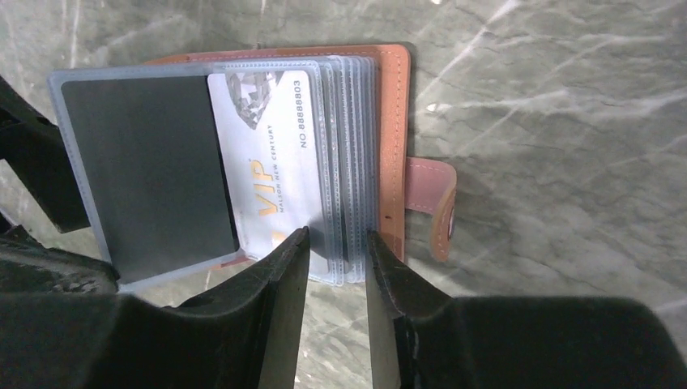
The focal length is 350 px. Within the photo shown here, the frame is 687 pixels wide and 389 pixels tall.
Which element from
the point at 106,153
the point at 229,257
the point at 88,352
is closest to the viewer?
the point at 88,352

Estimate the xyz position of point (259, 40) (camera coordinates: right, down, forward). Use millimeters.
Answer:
(-40, -67, 154)

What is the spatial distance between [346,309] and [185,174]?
0.338ft

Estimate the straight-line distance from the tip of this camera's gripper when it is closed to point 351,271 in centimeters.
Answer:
1.7

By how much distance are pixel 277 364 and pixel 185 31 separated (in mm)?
164

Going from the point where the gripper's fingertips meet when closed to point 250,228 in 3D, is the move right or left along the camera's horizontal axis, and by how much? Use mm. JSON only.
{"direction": "left", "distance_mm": 41}

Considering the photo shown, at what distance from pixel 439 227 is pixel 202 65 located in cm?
11.8

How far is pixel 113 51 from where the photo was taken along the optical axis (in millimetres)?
206

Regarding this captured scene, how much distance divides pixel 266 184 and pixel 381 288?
8.4 cm

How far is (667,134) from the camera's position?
3.86 inches

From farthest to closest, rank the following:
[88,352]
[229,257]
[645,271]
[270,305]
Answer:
[229,257] → [645,271] → [270,305] → [88,352]

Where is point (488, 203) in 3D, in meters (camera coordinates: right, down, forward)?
(0.051, 0.004, 0.129)

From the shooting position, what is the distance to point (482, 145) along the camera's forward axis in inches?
4.86

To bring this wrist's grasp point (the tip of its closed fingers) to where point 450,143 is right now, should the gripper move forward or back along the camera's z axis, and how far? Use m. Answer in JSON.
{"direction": "back", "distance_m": 0.021}

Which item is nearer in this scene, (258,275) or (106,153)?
(258,275)

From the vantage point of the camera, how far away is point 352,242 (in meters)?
0.15

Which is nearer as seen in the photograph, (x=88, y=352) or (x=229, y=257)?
(x=88, y=352)

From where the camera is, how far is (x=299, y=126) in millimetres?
132

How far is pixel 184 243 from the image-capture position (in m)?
0.16

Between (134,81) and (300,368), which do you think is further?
(300,368)

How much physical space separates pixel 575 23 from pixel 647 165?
0.05 meters

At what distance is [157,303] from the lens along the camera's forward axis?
29.1cm

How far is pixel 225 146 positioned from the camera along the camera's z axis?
0.514 feet

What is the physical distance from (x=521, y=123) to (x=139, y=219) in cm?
15.0

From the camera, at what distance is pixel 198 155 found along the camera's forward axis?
0.15 m

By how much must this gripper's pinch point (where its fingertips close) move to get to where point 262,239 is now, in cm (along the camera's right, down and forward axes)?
(-3.5, 0.3, 1.6)

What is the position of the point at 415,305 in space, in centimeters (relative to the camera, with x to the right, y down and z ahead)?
(1.3, 2.3, 7.2)
